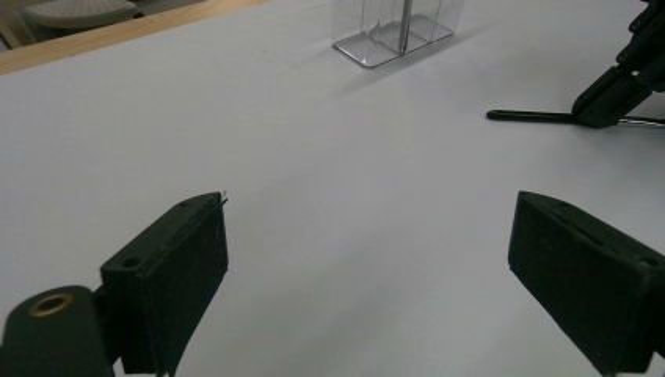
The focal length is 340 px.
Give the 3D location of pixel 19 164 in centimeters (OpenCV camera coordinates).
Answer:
(-21.6, -1.7, 23.2)

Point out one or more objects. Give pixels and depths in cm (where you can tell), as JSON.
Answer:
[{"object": "clear box", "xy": [392, 30]}, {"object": "stick", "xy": [529, 117], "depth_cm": 26.9}]

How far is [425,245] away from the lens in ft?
0.649

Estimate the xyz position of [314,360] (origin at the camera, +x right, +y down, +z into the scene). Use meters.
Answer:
(-0.009, 0.080, 0.158)

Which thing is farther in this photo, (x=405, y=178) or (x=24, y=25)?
(x=24, y=25)

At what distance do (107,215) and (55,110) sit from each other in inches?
5.16

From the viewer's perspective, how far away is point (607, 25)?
0.380m

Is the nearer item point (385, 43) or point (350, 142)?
point (350, 142)

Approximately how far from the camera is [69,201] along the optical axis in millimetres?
213

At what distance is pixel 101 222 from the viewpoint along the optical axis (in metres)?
0.204

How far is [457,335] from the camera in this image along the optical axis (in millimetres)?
166

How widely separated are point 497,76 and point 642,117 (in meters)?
0.117

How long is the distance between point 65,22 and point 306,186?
1767 millimetres

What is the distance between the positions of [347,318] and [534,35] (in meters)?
0.366

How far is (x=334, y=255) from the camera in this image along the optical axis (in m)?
0.193

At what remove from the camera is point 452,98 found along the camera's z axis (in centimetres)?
28.9

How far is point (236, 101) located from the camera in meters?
0.282

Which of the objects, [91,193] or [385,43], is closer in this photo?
[91,193]
